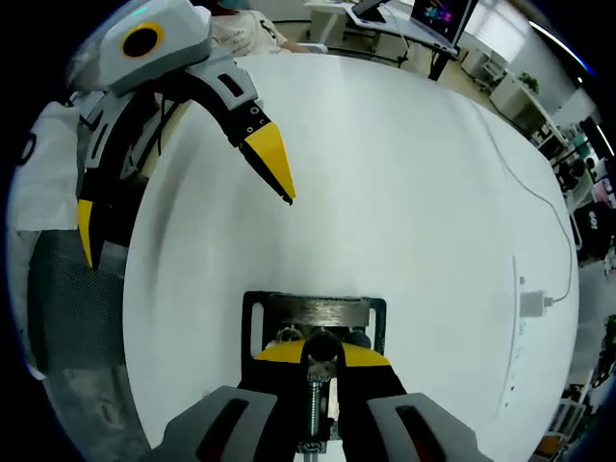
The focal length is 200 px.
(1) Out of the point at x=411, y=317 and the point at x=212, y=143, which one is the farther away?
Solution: the point at x=212, y=143
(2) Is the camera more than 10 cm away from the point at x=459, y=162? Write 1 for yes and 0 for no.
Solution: 1
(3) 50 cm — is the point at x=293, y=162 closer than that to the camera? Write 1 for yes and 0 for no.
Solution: 1
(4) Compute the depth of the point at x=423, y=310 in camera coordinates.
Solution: 19.0 cm
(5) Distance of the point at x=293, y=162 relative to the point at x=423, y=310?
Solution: 22.2 cm
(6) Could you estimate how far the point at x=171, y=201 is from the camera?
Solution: 20.2 cm
